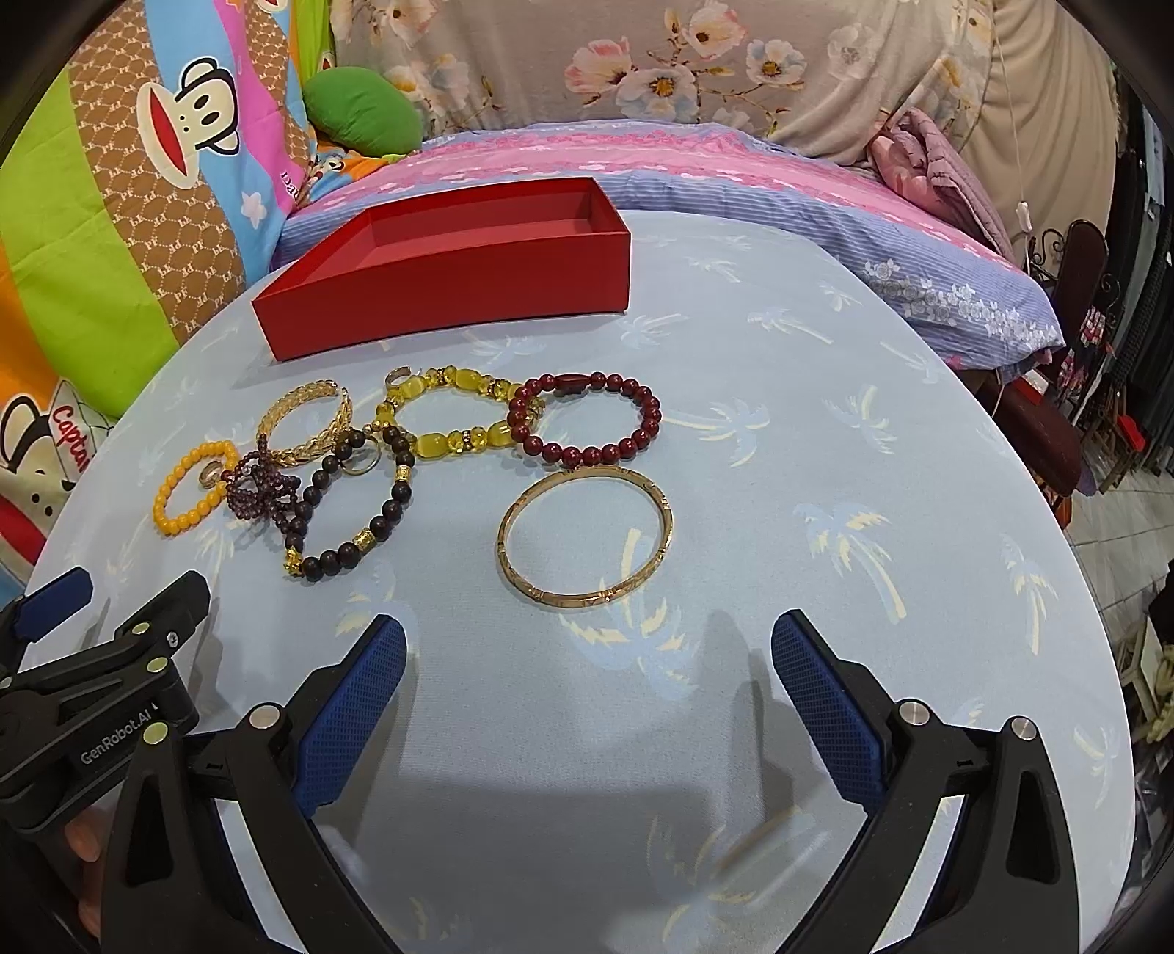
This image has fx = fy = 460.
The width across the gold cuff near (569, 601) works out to 6.1 cm.
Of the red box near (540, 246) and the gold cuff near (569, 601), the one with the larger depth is the red box.
